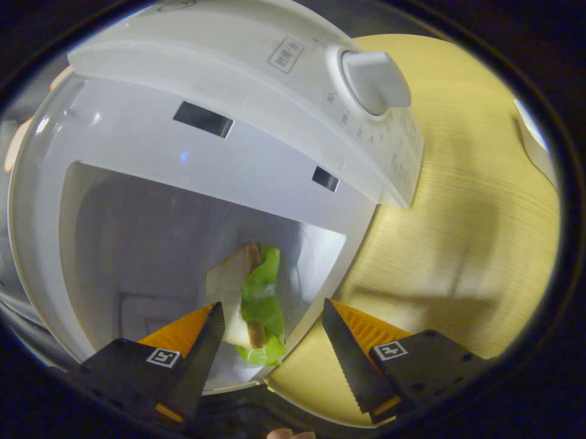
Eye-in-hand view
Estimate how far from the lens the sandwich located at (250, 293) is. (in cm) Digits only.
13.3
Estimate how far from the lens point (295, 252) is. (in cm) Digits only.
18.3
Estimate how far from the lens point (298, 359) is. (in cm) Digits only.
19.2
